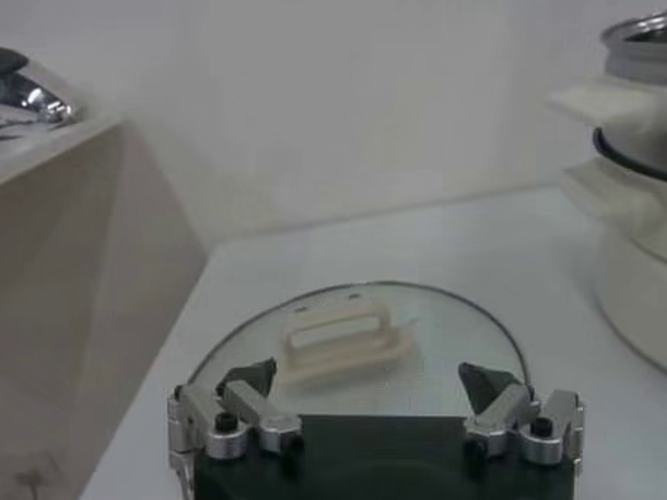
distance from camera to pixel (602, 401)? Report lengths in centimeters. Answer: From the lens, pixel (602, 401) is about 31.8cm away.
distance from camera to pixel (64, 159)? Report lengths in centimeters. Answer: From the lens, pixel (64, 159) is about 66.0cm away.
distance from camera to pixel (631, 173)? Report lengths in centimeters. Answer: From the lens, pixel (631, 173) is about 28.7cm away.
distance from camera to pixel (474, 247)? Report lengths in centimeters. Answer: From the lens, pixel (474, 247) is about 53.4cm away.
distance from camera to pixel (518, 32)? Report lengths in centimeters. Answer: From the lens, pixel (518, 32) is about 56.2cm away.
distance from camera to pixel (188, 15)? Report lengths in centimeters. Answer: From the lens, pixel (188, 15) is about 57.5cm away.
